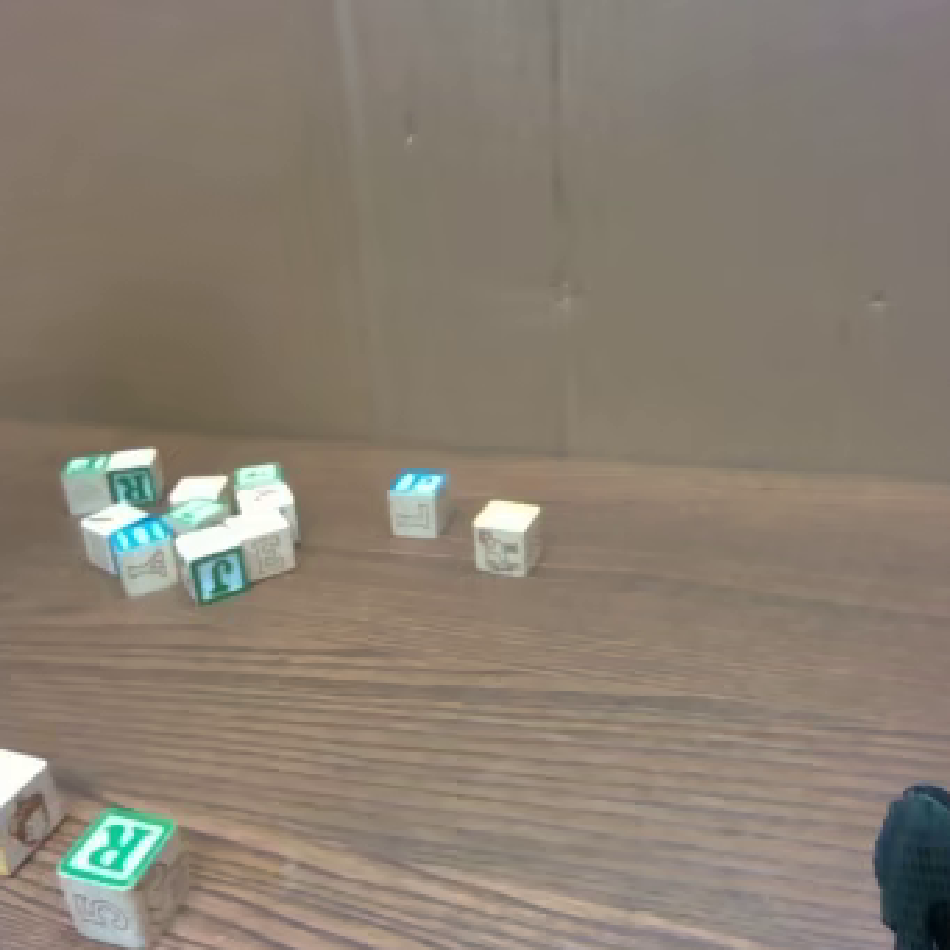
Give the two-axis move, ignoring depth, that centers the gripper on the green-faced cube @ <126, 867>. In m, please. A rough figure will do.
0.11 meters left; 0.16 meters down.
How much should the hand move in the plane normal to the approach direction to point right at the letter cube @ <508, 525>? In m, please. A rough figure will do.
0.03 meters right; 0.15 meters down.
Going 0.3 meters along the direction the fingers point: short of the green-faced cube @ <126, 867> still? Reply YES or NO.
NO.
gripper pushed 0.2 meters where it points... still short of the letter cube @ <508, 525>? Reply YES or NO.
YES.
